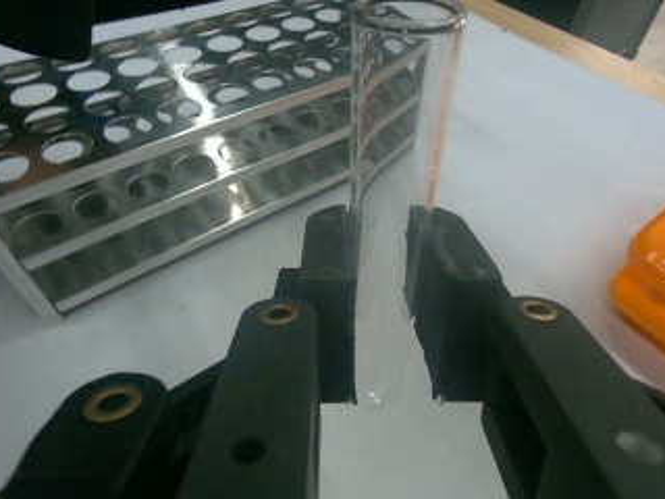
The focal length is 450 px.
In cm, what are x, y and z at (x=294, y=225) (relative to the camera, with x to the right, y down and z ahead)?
(-2.1, -1.3, 25.4)

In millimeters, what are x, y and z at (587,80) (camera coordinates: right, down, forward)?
(218, -145, 376)

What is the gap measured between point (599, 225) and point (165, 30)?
270 millimetres

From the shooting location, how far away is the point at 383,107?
0.214 feet

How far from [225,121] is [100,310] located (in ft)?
0.348

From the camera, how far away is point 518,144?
1.024 feet

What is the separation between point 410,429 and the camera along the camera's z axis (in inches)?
7.10

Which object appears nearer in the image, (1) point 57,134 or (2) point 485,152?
(1) point 57,134

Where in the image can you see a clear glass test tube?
(397, 198)

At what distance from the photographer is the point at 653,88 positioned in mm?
412

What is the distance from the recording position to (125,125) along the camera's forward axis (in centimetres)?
19.0

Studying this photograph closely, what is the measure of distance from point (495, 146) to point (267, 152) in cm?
16.8

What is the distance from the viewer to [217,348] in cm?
20.3

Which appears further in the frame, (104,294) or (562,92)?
(562,92)

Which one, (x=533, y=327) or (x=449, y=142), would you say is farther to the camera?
(x=449, y=142)

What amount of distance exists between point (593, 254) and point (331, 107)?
0.168 metres

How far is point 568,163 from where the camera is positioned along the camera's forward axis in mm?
299

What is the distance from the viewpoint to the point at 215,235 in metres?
0.234
